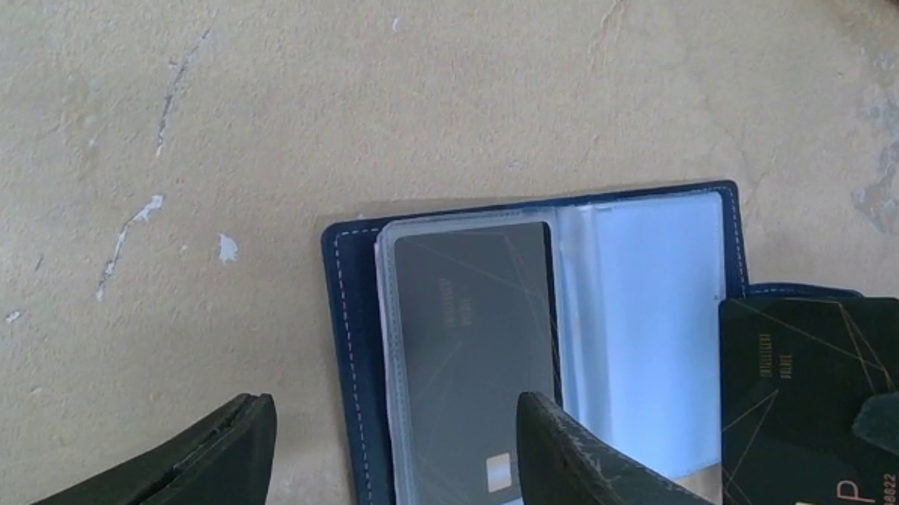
<question>closer to the fingers: the card holder at x=597, y=269 or the dark VIP card at x=809, y=351
Answer in a sentence.</question>
<answer>The card holder is closer.</answer>
<question>Relative to my gripper, is the black credit card at x=472, y=273 on the left or the right? Answer in a sentence.</question>
<answer>For the black credit card at x=472, y=273, it's right.</answer>
<question>How far must the end effector move forward until its tips are level with the black credit card at x=472, y=273 (centimeters)? A rough figure will do. Tell me briefly.</question>
<answer>Something like 5 centimetres.</answer>
